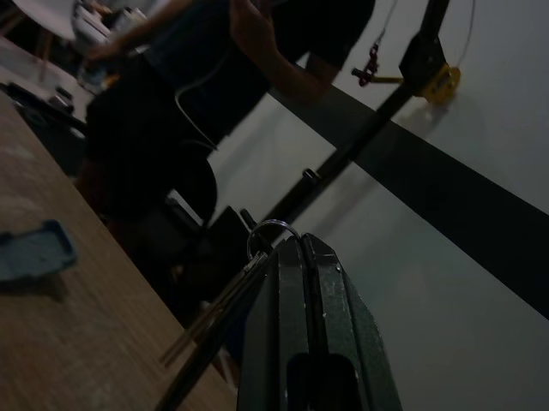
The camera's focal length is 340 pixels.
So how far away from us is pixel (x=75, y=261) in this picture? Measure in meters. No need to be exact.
0.28 m
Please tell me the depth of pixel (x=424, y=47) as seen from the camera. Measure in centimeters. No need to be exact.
108 cm
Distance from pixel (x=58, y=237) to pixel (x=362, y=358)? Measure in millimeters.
290 mm
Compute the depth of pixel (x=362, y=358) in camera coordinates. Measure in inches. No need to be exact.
3 in
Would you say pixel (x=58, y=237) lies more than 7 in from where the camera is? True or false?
true
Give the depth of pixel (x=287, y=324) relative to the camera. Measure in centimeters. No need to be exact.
7 cm
